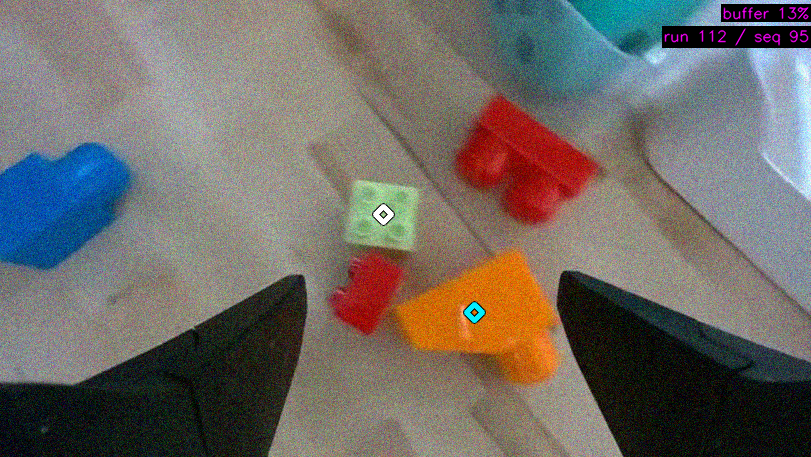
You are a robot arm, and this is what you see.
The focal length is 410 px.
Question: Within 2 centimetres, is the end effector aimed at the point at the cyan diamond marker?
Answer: No

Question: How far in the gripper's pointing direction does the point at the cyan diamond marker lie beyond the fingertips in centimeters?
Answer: 5.8 centimetres more.

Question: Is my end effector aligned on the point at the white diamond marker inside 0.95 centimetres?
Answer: No

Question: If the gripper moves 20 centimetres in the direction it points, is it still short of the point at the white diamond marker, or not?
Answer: No

